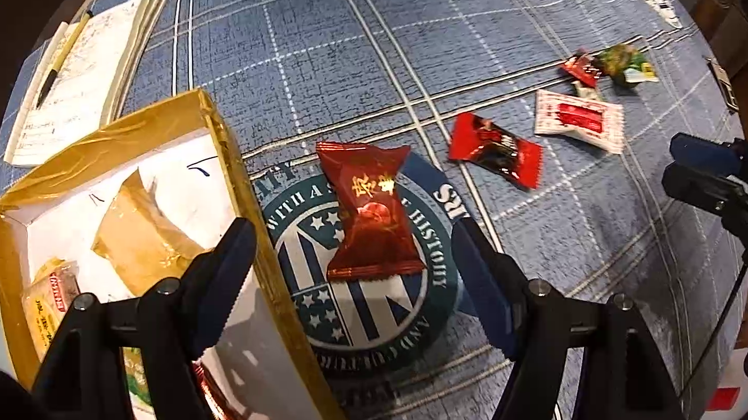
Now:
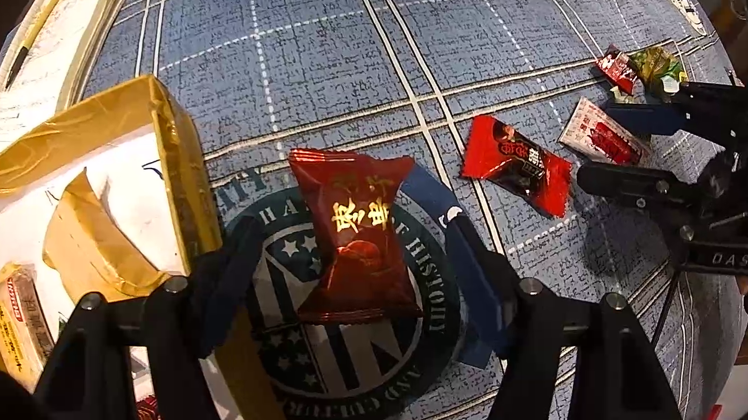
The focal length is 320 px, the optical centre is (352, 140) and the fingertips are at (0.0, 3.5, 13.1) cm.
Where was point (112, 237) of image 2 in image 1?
[165, 224]
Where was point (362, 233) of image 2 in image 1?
[374, 197]
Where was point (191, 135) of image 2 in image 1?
[232, 138]
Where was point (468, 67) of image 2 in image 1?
[452, 76]
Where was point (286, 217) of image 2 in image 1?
[312, 199]
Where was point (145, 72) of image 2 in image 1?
[181, 89]
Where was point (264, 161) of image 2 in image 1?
[292, 156]
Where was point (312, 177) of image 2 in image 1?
[335, 160]
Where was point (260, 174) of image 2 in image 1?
[289, 167]
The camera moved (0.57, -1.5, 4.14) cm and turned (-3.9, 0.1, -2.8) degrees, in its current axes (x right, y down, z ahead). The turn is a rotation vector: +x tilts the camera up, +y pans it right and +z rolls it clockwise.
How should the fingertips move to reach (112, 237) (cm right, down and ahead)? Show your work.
Match in image 1: (165, 224)
Lens distortion: too large to triangulate
Depth ≈ 11.5 cm
Right of the camera ≈ -11.4 cm
Down from the camera ≈ 4.6 cm
Offset = (right, down, depth) - fingertips = (-11.4, 4.6, 11.5) - (0.0, 3.5, 13.1) = (-11.4, 1.1, -1.6) cm
If I closed now, would that point be between the fingertips? no
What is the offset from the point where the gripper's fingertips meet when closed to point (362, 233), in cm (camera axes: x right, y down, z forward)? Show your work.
Match in image 1: (374, 197)
Lens distortion: small
With the camera's turn undone = (374, 197) rotated by (3.9, -0.1, 2.8) degrees = (371, 176)
Parallax in y = 176 - 233 = -57 px
Pixels from centre = 176 - 140 = 36 px
Depth = (focal length × move down - pixels from centre × move ahead) / parallax = (320 × (-1.5) - 36 × 4.14) / (-57) = (-480 - 149.04) / (-57) = -629.04 / (-57) = 11.0 cm
Right of the camera = (x - centre x) × depth / focal length = (362 - 352) × 11.0 / 320 = 0.3 cm
Down from the camera = (y - centre y) × depth / focal length = (233 - 140) × 11.0 / 320 = 3.2 cm
Offset = (right, down, depth) - fingertips = (0.3, 3.2, 11.0) - (0.0, 3.5, 13.1) = (0.3, -0.3, -2.1) cm
If I closed now, would that point be between the fingertips? yes
